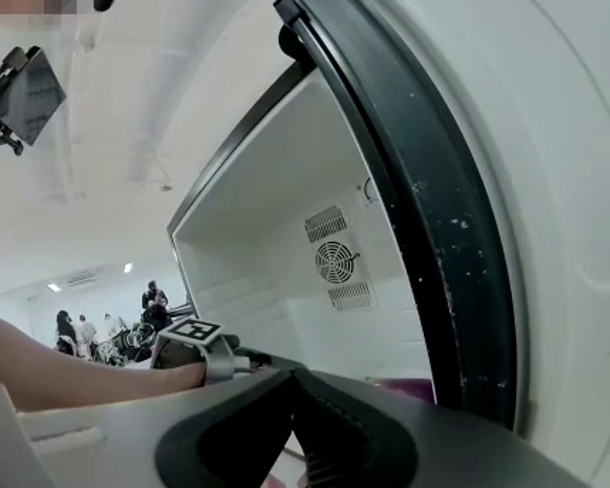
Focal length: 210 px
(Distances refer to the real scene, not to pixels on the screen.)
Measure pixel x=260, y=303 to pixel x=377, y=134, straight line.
Just about 46 cm.
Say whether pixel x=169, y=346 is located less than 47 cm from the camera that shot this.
yes
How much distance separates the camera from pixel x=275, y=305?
51 cm, roughly.
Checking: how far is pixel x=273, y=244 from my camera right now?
I'd say 52 cm.
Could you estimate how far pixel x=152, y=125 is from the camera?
Estimated at 266 cm.
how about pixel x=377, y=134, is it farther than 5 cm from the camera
yes
